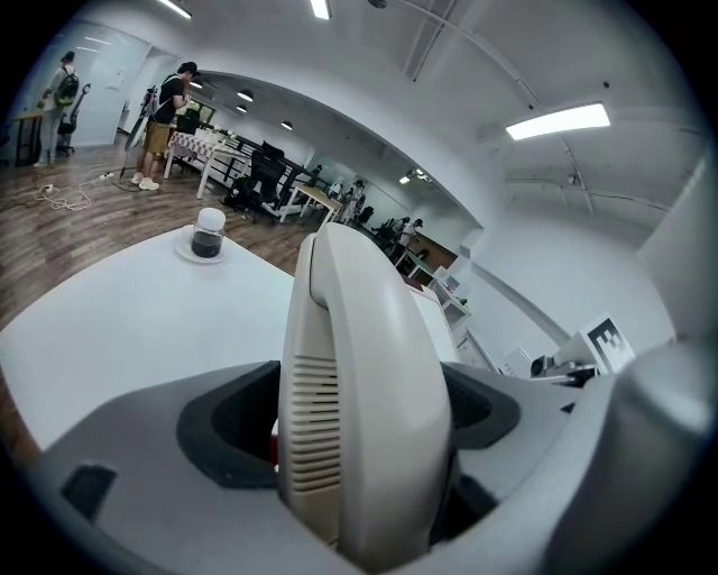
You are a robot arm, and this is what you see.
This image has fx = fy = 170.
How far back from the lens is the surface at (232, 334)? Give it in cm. Around 25.9 centimeters.
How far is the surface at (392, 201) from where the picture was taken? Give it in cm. 576.8 centimeters or so.
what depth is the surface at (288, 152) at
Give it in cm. 538.1 centimeters from the camera.
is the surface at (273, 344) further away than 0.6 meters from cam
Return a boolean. false
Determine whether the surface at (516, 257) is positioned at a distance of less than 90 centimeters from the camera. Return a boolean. false
